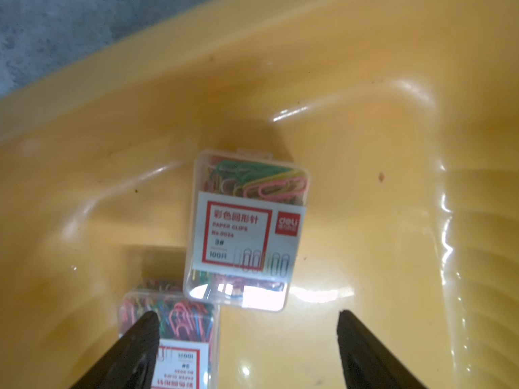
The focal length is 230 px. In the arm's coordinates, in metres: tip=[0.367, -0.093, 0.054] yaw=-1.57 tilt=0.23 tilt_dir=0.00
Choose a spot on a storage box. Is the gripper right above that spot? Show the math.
Storage box: at (383, 124)
Going straight down, the gripper lands at: (247, 291)
Error right in the image ≈ 0.071 m
Error up in the image ≈ 0.075 m
Image right, in the arm's axes = (cos(yaw), sin(yaw)) = (cos(-1.57), sin(-1.57)) = (0.001, -1.000)
Image up, in the arm's axes = (-sin(yaw), cos(yaw)) = (1.000, 0.001)
Move = error right × image right + error up × image up = 0.071 × (0.001, -1.000) + 0.075 × (1.000, 0.001) = (0.075, -0.071) m
Target = tip + move = (0.367, -0.093) + (0.075, -0.071) = (0.442, -0.164) m
Distance to move = √(0.075² + (-0.071)²) = 0.103 m
Lined up (within 0.02 m)? 0.103 ≥ 0.02, so no
